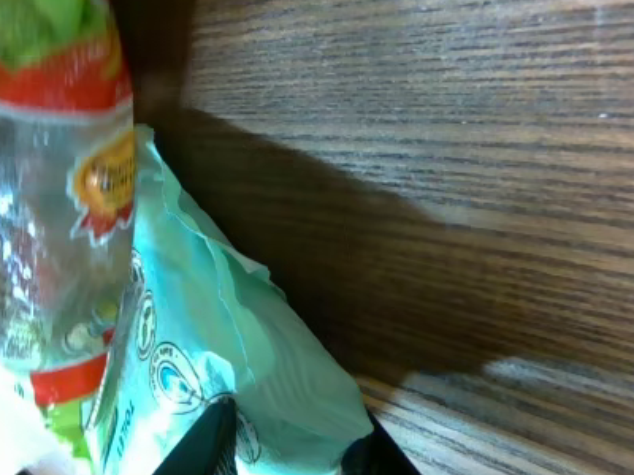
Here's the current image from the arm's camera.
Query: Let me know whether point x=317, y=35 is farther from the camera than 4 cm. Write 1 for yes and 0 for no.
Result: 1
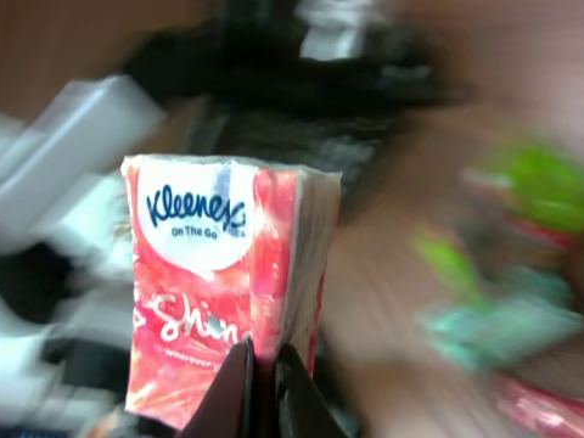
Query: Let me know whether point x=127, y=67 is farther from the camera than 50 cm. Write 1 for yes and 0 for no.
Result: 0
